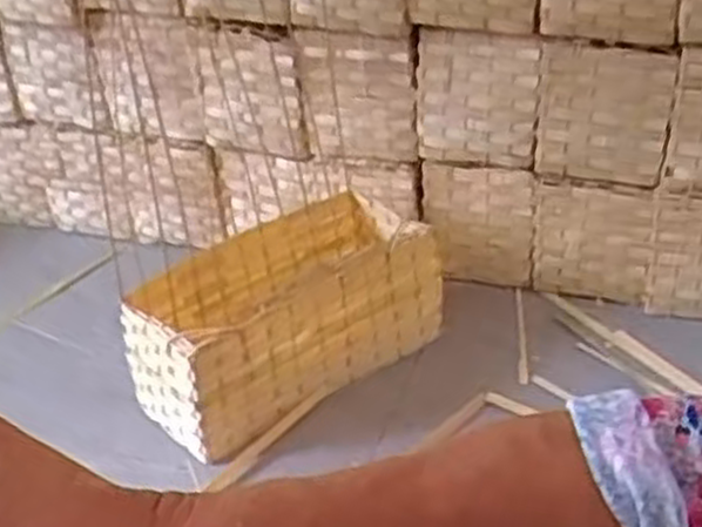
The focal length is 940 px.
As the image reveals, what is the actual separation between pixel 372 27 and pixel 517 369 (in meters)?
0.57

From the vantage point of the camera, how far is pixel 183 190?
1.65m

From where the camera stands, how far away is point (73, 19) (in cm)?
161.2

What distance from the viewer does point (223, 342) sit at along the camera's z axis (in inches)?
47.41

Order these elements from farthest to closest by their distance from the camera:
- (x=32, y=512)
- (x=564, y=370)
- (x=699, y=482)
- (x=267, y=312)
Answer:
(x=564, y=370)
(x=267, y=312)
(x=699, y=482)
(x=32, y=512)

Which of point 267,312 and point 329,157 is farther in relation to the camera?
point 329,157

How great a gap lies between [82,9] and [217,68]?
283 millimetres

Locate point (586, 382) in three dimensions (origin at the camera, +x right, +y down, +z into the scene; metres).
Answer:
(0.346, 0.174, 1.361)

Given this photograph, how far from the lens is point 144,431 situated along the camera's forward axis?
1.36m

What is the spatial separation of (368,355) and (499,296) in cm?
27.3

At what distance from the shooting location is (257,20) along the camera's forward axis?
1.49 metres

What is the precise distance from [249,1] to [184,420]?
66.1cm

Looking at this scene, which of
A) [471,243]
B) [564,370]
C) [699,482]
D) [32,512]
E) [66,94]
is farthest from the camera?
[66,94]

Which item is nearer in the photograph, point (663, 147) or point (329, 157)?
point (663, 147)

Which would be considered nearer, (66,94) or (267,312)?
(267,312)

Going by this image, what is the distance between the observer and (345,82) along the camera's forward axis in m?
1.49

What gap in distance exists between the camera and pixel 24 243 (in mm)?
1858

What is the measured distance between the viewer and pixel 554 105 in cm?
137.7

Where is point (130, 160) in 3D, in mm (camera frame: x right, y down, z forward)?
(-396, -186, 1719)

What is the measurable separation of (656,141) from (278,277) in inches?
24.02

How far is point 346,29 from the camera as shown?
1.48m

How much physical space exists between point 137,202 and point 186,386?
0.61m

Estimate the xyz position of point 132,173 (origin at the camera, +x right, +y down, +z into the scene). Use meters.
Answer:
(-0.397, -0.164, 1.732)
